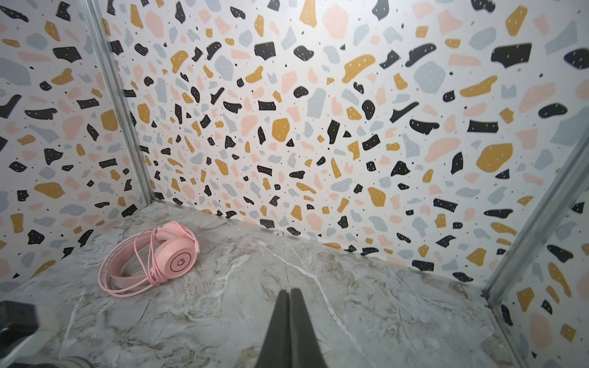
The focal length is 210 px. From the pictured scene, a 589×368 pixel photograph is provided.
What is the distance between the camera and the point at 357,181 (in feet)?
1.884

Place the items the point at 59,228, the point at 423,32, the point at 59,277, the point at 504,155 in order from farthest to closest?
the point at 59,228, the point at 59,277, the point at 504,155, the point at 423,32

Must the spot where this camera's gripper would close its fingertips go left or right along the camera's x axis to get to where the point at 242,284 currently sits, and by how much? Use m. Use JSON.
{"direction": "left", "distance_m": 0.121}

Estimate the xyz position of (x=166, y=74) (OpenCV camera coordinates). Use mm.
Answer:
(-375, -305, 630)

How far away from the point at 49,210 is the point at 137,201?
25.5 centimetres

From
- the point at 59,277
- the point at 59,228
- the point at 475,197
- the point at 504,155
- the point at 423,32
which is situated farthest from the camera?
the point at 59,228

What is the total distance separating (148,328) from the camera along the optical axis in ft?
1.445

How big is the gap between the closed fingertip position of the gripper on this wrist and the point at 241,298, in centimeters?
47.7

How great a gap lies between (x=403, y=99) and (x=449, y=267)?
45.9 centimetres

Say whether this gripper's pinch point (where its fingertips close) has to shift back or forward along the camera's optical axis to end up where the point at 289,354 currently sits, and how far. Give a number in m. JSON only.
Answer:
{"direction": "back", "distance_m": 0.032}

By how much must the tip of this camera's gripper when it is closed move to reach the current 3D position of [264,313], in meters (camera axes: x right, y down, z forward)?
(-0.057, 0.232, 0.379)

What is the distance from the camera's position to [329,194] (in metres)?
0.619

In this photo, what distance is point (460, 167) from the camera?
479 mm

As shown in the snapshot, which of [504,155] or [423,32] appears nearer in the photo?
[423,32]

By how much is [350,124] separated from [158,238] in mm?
582

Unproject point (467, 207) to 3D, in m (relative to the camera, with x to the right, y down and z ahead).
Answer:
(0.436, 0.059, 0.508)

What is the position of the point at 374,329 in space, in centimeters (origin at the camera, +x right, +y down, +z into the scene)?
(18.5, 30.3, 45.2)

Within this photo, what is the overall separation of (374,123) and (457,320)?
46.7 cm

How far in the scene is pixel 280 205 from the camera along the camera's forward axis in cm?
69.4

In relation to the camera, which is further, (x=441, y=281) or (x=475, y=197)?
(x=441, y=281)

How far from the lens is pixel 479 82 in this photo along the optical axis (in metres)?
0.412

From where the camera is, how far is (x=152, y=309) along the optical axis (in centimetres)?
47.4

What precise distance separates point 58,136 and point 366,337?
3.102 feet

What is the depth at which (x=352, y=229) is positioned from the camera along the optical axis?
2.100 feet

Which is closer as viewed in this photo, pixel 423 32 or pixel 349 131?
pixel 423 32

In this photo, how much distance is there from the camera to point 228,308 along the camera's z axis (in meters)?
0.482

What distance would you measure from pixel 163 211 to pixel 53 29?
559mm
